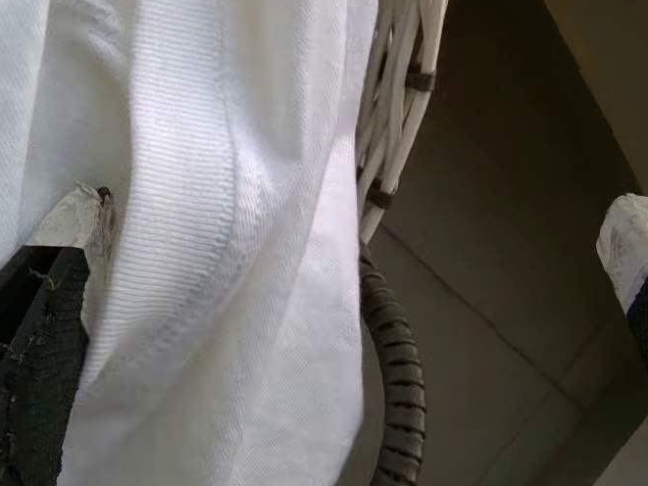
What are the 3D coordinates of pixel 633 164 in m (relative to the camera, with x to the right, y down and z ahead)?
(0.336, -0.086, 0.691)

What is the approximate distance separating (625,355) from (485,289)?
403 millimetres

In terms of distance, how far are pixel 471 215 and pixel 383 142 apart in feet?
1.719

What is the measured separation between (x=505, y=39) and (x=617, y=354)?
606 mm

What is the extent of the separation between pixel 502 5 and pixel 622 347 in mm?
643

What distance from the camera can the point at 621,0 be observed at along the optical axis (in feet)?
1.574

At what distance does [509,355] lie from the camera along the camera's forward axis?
0.852 meters

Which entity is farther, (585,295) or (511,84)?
(585,295)

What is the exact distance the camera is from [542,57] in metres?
0.616

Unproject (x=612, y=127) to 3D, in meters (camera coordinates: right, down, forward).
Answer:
(0.296, -0.118, 0.654)

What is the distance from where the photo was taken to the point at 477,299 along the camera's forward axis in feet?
2.505

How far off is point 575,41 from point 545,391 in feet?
1.846

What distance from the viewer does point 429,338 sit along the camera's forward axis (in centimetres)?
75.1

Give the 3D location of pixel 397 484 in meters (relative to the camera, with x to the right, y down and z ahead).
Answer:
(0.019, 0.063, 0.164)

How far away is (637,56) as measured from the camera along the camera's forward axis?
1.725ft

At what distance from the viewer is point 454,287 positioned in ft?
2.414

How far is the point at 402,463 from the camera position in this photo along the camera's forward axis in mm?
166

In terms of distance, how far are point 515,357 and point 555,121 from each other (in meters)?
0.334

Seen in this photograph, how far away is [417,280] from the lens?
2.296 feet
